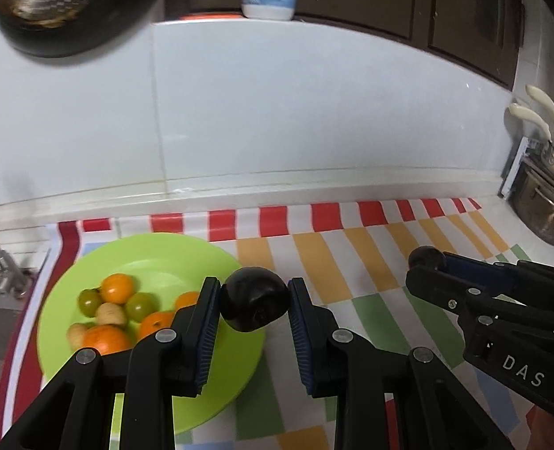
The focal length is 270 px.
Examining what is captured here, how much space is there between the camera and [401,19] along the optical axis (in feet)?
0.969

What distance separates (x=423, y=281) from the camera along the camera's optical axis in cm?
14.1

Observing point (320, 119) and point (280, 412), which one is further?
point (320, 119)

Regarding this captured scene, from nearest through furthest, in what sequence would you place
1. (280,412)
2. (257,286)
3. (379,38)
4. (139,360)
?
(139,360) < (257,286) < (280,412) < (379,38)

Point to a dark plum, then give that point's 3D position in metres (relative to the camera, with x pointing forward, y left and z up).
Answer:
(254, 301), at (0.103, 0.009, -0.030)

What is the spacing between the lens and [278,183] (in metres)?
0.345

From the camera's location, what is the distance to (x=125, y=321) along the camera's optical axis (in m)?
0.199

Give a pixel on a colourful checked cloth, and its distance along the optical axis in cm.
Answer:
(367, 252), 32.5 cm

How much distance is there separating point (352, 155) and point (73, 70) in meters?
0.358

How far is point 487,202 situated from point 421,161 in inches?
9.60

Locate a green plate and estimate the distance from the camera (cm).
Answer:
(163, 261), 26.9 cm

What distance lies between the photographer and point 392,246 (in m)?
0.338

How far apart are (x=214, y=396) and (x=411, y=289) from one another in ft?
0.501

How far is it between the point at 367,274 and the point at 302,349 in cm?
23.6

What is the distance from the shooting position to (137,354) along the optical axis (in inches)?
2.48

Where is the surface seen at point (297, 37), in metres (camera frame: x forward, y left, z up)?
(0.237, -0.025, 0.196)

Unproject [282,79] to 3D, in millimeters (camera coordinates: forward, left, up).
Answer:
(264, -9, 156)

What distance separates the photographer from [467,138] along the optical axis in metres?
0.389

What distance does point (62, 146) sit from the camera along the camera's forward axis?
23.2 centimetres

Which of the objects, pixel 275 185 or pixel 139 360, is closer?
pixel 139 360
